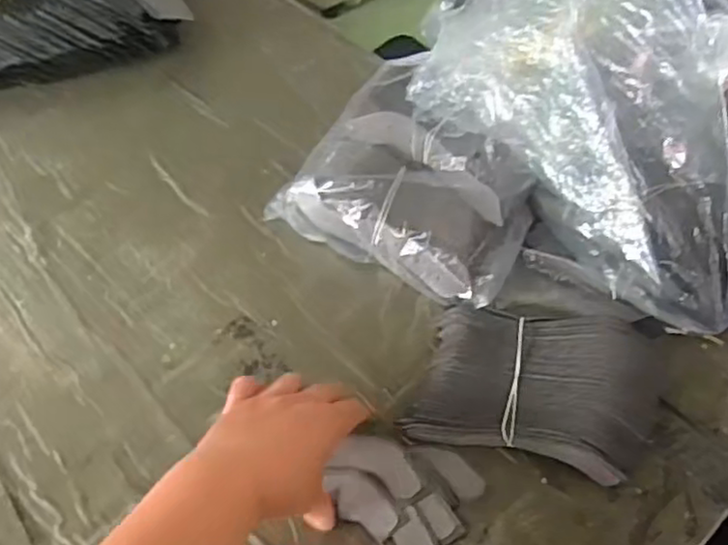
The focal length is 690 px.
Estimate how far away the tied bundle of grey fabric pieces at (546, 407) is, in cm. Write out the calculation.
Edge pixels: (425, 368), (654, 421)
Actual size ~ 17.9 cm
Apparent size = sqrt((654 - 425)**2 + (421 - 368)**2) = 235 px
Distance = focal length * actual size / apparent size = 690 * 17.9 / 235 = 52.6 cm
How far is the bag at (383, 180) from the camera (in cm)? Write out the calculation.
Edge pixels: (327, 130), (510, 273)
Actual size ~ 20.4 cm
Apparent size = sqrt((510 - 327)**2 + (273 - 130)**2) = 232 px
Distance = focal length * actual size / apparent size = 690 * 20.4 / 232 = 60.7 cm
